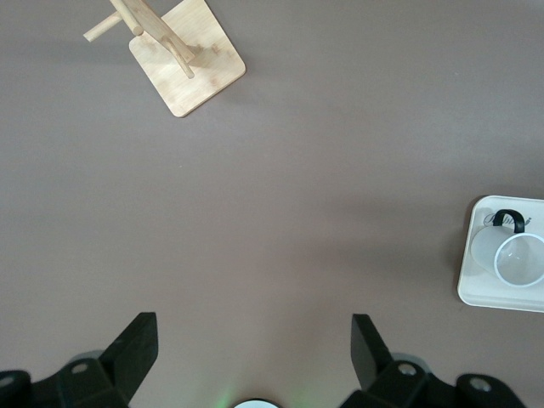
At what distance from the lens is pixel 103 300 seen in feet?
2.26

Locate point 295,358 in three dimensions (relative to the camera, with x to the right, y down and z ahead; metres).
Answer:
(0.044, 0.318, 0.691)

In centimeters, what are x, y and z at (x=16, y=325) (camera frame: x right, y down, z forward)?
(-55.8, 25.6, 70.6)

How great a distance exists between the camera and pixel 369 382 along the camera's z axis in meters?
0.12

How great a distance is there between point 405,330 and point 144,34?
762mm

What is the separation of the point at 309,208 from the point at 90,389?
56.2cm

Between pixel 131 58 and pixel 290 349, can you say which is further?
pixel 290 349

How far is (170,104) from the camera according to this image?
0.61m

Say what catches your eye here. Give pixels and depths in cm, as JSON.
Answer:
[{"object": "cup", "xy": [518, 256], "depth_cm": 60.8}]

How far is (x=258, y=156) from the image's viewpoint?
62.8cm

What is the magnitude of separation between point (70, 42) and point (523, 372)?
110.6cm

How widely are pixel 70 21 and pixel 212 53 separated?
26.9 centimetres

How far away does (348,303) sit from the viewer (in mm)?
667

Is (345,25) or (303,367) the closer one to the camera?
(345,25)

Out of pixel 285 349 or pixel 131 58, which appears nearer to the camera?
pixel 131 58

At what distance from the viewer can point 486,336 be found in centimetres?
66.6

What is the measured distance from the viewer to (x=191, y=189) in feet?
2.11

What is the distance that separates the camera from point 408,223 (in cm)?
63.6
